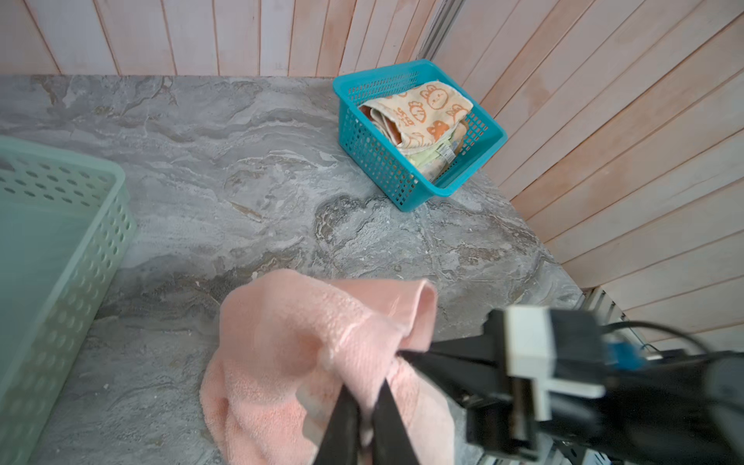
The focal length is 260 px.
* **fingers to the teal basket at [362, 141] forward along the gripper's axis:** 415 mm
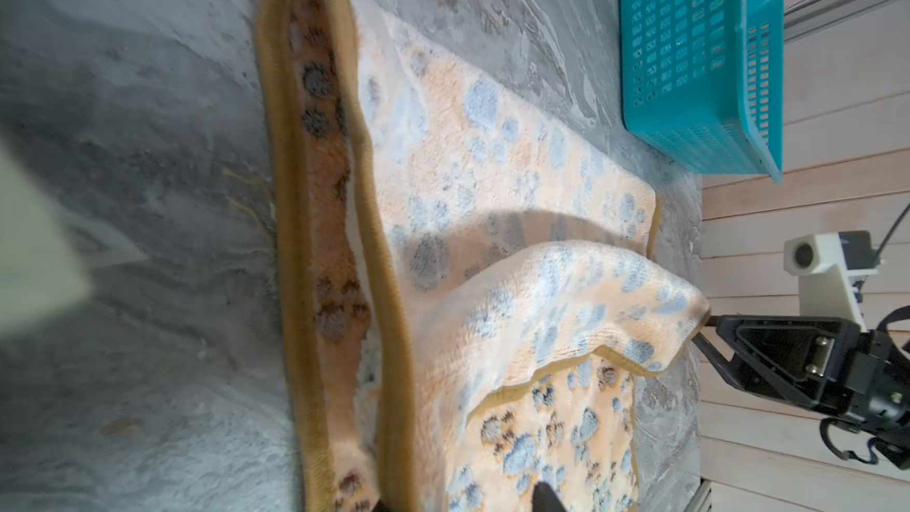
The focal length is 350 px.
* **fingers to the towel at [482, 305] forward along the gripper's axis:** 70 mm
